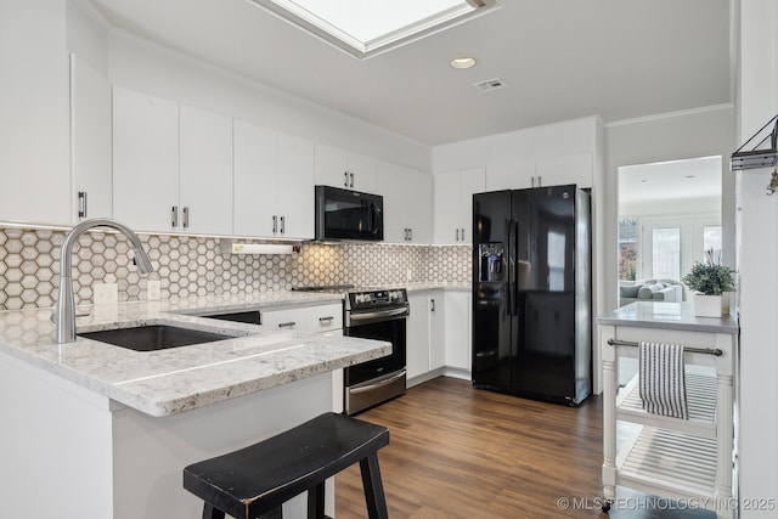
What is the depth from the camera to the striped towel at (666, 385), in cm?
196.2
